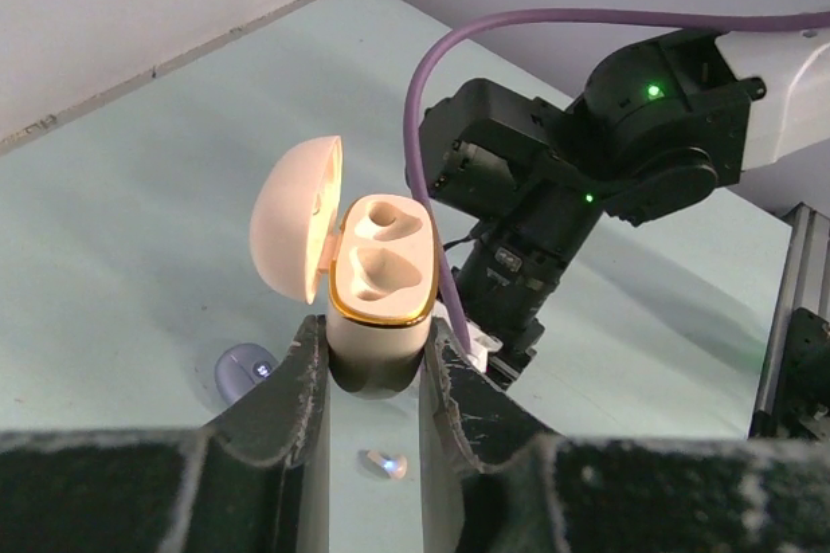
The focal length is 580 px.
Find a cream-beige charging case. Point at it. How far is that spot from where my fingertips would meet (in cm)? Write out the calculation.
Where the fingertips would meet: at (384, 331), depth ≈ 14.9 cm
Cream-beige charging case: at (372, 255), depth ≈ 12.0 cm
Forward = object depth − fingertip depth = 12.0 − 14.9 = -2.9 cm
Right of the fingertips ≈ -0.2 cm
Down from the fingertips ≈ -1.9 cm
Straight-line distance = √(forward² + right² + down²) = √((-2.9)² + (-0.2)² + (-1.9)²) = 3.5 cm
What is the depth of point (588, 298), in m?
0.590
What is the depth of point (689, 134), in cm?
28.4
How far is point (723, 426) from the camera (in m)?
0.534
